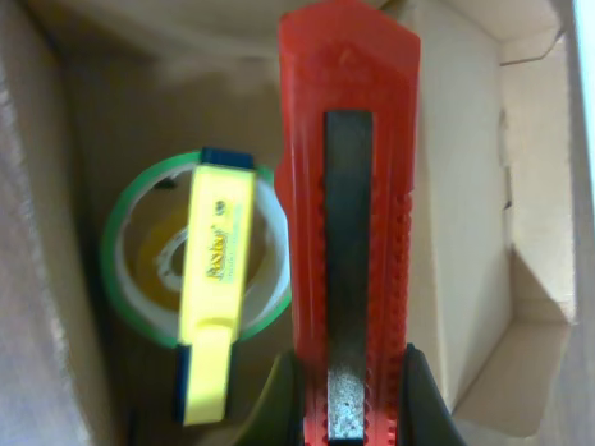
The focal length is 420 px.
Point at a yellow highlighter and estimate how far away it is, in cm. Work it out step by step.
Position in the image: (223, 188)
Edge pixels: (198, 423), (226, 151)
Apparent span = sqrt((226 - 198)^2 + (423 - 151)^2) = 273 px
Actual span ≈ 11.5 cm
Depth = focal length * actual span / apparent span = 420 * 11.5 / 273 = 17.7 cm
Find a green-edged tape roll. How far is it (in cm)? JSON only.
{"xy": [155, 321], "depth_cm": 19.0}
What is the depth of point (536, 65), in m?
0.265
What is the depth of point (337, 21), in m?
0.070
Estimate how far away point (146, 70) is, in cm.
21.5
